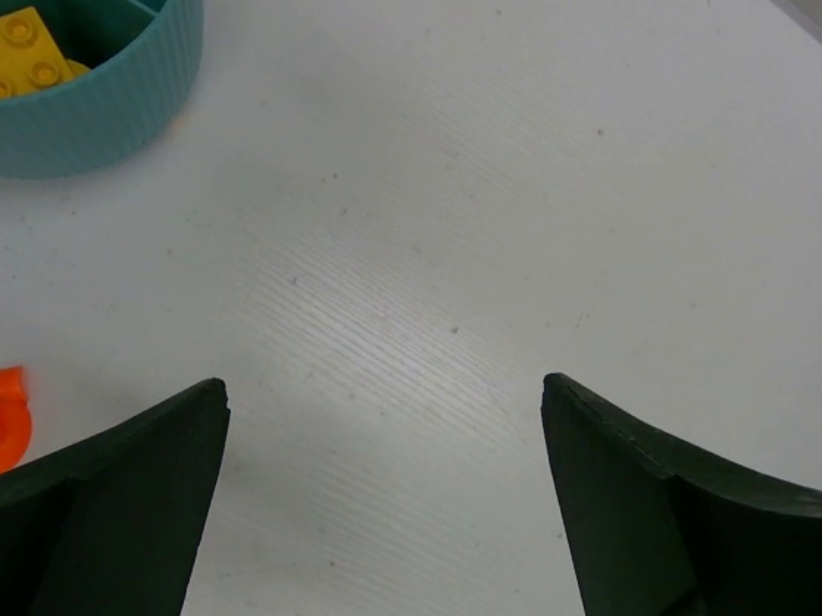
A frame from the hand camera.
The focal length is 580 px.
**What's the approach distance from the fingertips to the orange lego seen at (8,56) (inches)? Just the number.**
4.3

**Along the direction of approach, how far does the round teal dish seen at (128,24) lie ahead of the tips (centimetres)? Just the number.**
12.9

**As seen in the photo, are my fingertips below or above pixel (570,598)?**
above

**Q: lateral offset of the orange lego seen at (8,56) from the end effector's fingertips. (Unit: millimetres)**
left: 127

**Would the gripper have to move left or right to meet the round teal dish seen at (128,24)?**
left

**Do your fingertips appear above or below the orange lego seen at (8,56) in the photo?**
below

